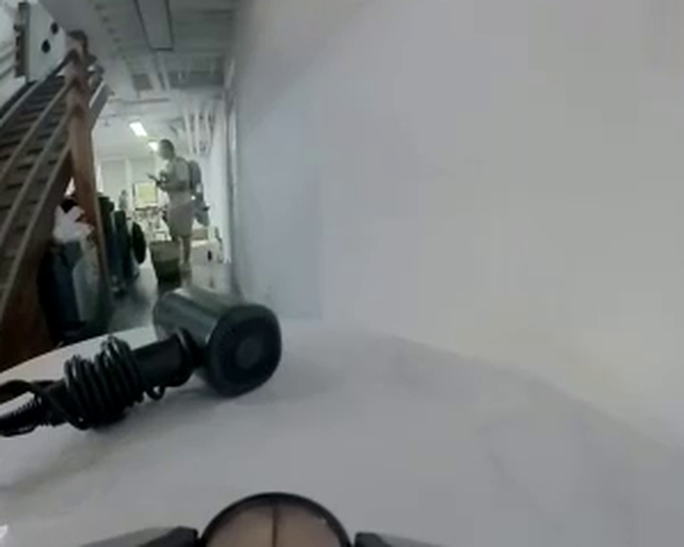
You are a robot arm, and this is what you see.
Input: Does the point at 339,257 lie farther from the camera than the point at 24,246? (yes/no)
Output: no
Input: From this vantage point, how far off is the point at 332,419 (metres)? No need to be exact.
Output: about 0.22 meters
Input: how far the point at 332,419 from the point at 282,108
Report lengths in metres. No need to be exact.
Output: about 1.42 meters
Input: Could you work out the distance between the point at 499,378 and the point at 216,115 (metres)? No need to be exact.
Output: about 4.05 meters
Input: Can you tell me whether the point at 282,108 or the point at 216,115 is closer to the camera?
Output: the point at 282,108
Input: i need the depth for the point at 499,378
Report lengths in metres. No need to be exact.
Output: about 0.30 meters
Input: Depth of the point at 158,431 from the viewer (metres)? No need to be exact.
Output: about 0.19 meters
